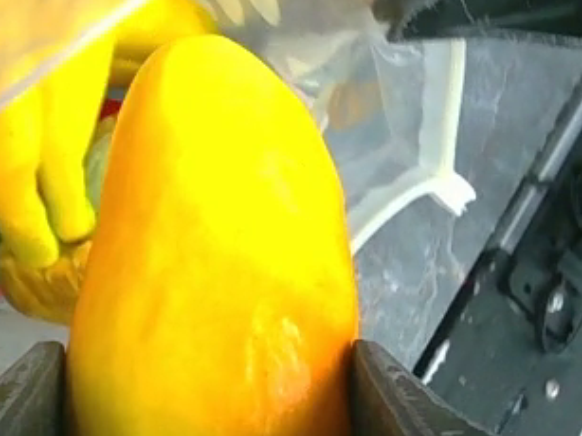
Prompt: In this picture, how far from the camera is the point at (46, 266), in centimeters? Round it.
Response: Estimated at 27 cm.

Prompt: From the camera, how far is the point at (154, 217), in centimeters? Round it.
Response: That's 14 cm.

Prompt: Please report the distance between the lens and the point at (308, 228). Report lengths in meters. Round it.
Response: 0.14 m or so.

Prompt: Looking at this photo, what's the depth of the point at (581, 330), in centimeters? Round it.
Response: The depth is 54 cm.

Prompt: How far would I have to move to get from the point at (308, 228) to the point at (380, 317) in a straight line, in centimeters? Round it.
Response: I'd say 35 cm.

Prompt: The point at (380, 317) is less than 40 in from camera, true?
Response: Yes

